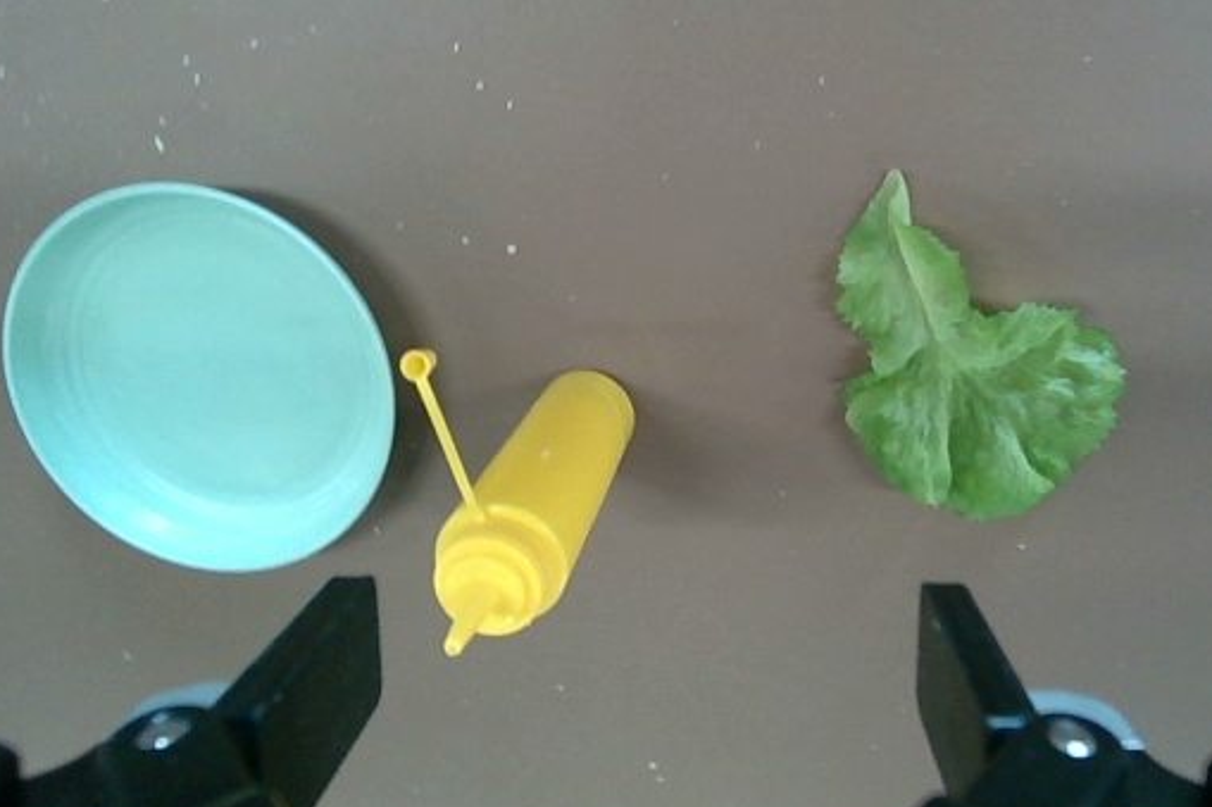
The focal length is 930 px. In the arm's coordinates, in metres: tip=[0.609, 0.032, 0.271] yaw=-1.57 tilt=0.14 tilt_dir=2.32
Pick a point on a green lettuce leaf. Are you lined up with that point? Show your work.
Green lettuce leaf: pixel (979, 408)
Spot straight below the gripper: (748, 273)
Error right in the image ~ 0.107 m
Error up in the image ~ -0.061 m
Image right, in the arm's axes = (cos(yaw), sin(yaw)) = (cos(-1.57), sin(-1.57)) = (0.001, -1.000)
Image up, in the arm's axes = (-sin(yaw), cos(yaw)) = (1.000, 0.001)
Move = error right * image right + error up * image up = 0.107 * (0.001, -1.000) + (-0.061) * (1.000, 0.001) = (-0.061, -0.107) m
New position = tip + move = (0.609, 0.032) + (-0.061, -0.107) = (0.548, -0.075) m
Length of the move = sqrt((-0.061)**2 + (-0.107)**2) = 0.123 m
Lined up (within 0.02 m)? 0.123 >= 0.02, so no
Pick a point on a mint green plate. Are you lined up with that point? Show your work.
Mint green plate: pixel (201, 384)
Spot straight below the gripper: (748, 273)
Error right in the image ~ -0.279 m
Error up in the image ~ -0.058 m
Image right, in the arm's axes = (cos(yaw), sin(yaw)) = (cos(-1.57), sin(-1.57)) = (0.001, -1.000)
Image up, in the arm's axes = (-sin(yaw), cos(yaw)) = (1.000, 0.001)
Move = error right * image right + error up * image up = -0.279 * (0.001, -1.000) + (-0.058) * (1.000, 0.001) = (-0.058, 0.279) m
New position = tip + move = (0.609, 0.032) + (-0.058, 0.279) = (0.551, 0.311) m
Length of the move = sqrt((-0.058)**2 + 0.279**2) = 0.285 m
Lined up (within 0.02 m)? 0.285 >= 0.02, so no
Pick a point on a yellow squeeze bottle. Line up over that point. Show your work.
Yellow squeeze bottle: pixel (508, 548)
Spot straight below the gripper: (748, 273)
Error right in the image ~ -0.072 m
Error up in the image ~ -0.062 m
Image right, in the arm's axes = (cos(yaw), sin(yaw)) = (cos(-1.57), sin(-1.57)) = (0.001, -1.000)
Image up, in the arm's axes = (-sin(yaw), cos(yaw)) = (1.000, 0.001)
Move = error right * image right + error up * image up = -0.072 * (0.001, -1.000) + (-0.062) * (1.000, 0.001) = (-0.062, 0.072) m
New position = tip + move = (0.609, 0.032) + (-0.062, 0.072) = (0.547, 0.104) m
Length of the move = sqrt((-0.062)**2 + 0.072**2) = 0.095 m
Lined up to begin with (within 0.02 m)? 0.095 >= 0.02, so no
